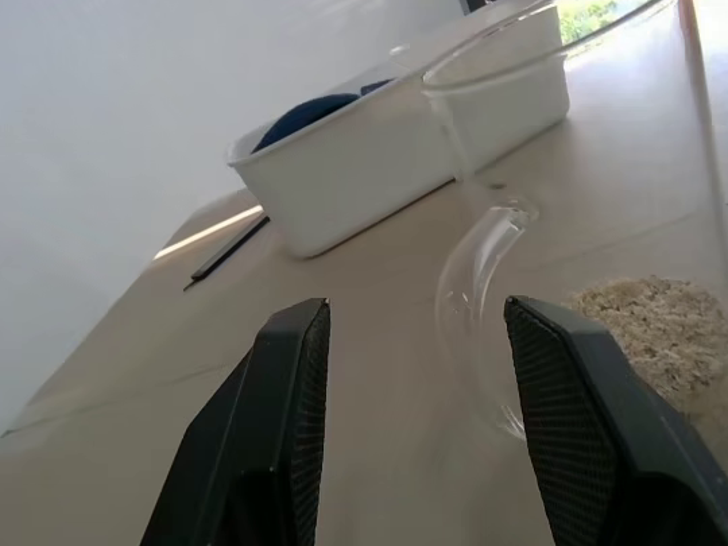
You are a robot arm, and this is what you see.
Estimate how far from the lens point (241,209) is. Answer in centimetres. 56.5
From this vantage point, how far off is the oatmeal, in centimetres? 15.2
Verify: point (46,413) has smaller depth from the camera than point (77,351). yes
